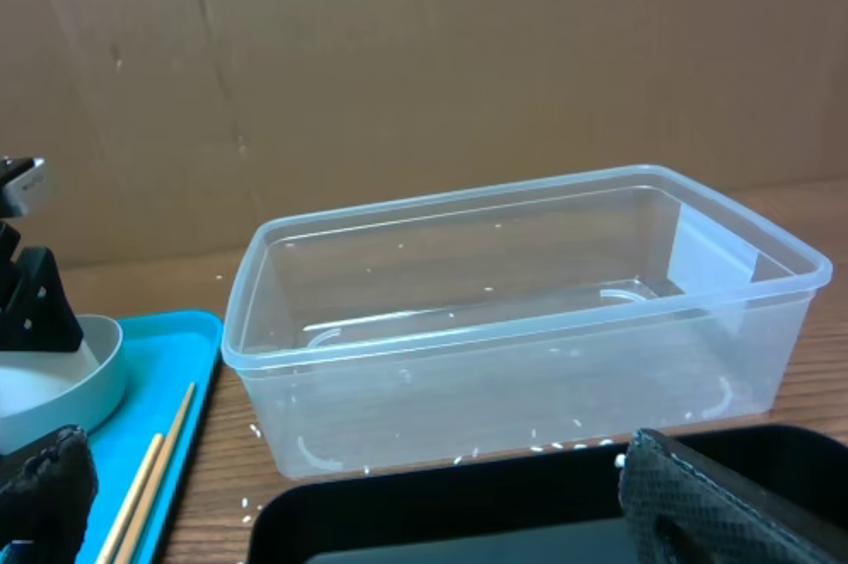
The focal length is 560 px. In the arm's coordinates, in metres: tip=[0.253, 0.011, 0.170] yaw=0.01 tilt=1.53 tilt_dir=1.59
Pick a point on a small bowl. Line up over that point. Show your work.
Small bowl: pixel (84, 404)
Spot straight below the gripper: below the picture
Offset right in the picture: about -0.213 m
Offset up in the picture: about 0.219 m
Picture right, in the arm's axes = (cos(yaw), sin(yaw)) = (cos(0.01), sin(0.01)) = (1.000, 0.010)
Picture up, in the arm's axes = (-sin(yaw), cos(yaw)) = (-0.010, 1.000)
Move = offset right * picture right + offset up * picture up = -0.213 * (1.000, 0.010) + 0.219 * (-0.010, 1.000) = (-0.215, 0.217) m
Target = tip + move = (0.253, 0.011) + (-0.215, 0.217) = (0.038, 0.228) m
Length of the move = sqrt((-0.215)^2 + 0.217^2) = 0.305 m
Lined up before moving (within 0.02 m)? 0.305 >= 0.02, so no
